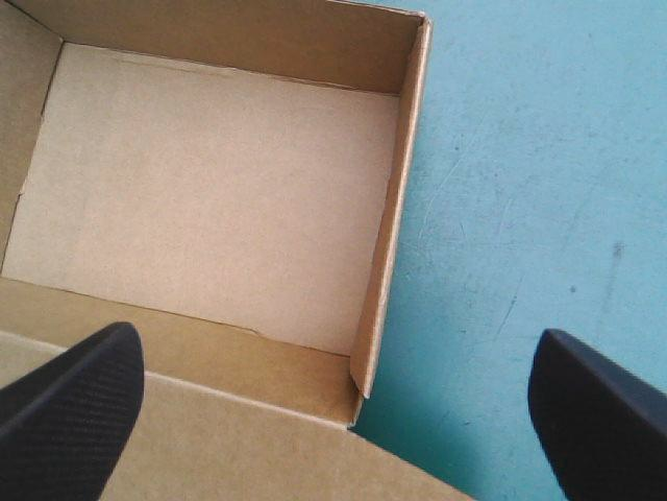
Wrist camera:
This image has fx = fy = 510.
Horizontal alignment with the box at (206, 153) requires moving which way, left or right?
left
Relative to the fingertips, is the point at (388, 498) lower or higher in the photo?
lower
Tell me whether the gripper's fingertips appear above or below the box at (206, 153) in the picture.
below
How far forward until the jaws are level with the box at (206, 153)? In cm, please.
25.8 cm
